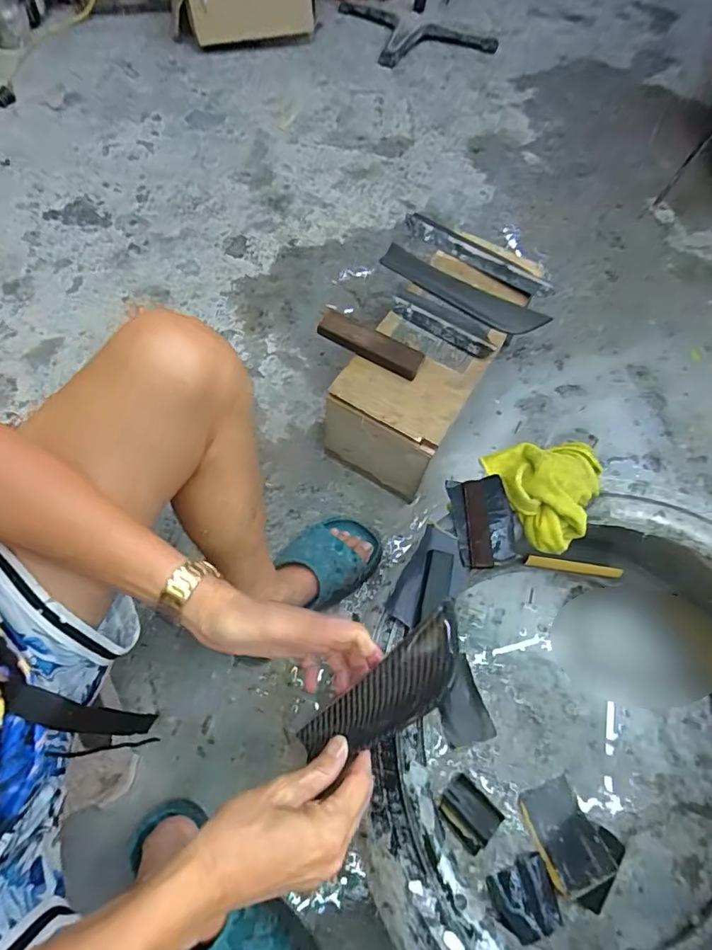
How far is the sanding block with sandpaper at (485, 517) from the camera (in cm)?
58.7
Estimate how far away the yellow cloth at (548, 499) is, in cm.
59.0
